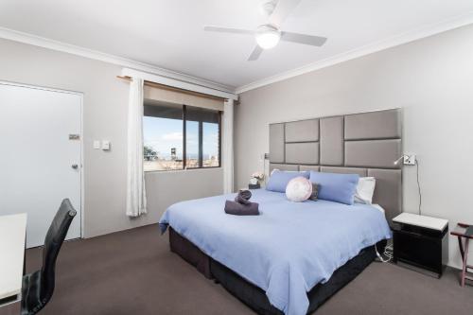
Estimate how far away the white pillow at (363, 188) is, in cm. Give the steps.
Edge pixels: (368, 176), (363, 203)
Physical size ≈ 33.3 cm
Apparent size = √((368 − 363)² + (203 − 176)²) = 27 px
Focal length ≈ 230 px
Depth = focal length × physical size ÷ apparent size = 230 × 33.3 ÷ 27 = 283.7 cm
